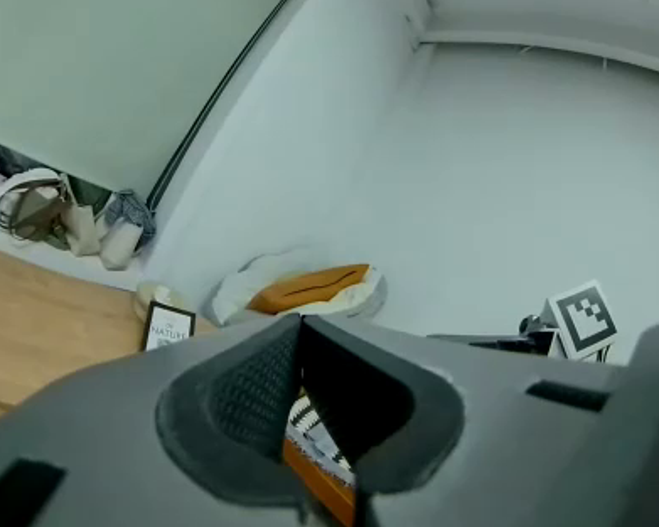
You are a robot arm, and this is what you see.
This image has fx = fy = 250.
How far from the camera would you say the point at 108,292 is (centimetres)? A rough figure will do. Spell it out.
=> Sixty-nine centimetres.
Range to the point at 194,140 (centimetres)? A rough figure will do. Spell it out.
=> One hundred two centimetres.
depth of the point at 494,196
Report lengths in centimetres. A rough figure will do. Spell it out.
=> One hundred twenty-six centimetres.
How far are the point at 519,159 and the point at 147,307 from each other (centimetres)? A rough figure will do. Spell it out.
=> One hundred eighty-four centimetres.
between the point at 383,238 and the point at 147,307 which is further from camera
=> The point at 383,238.
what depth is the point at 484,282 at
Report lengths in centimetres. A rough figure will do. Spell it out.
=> One hundred twenty-four centimetres.
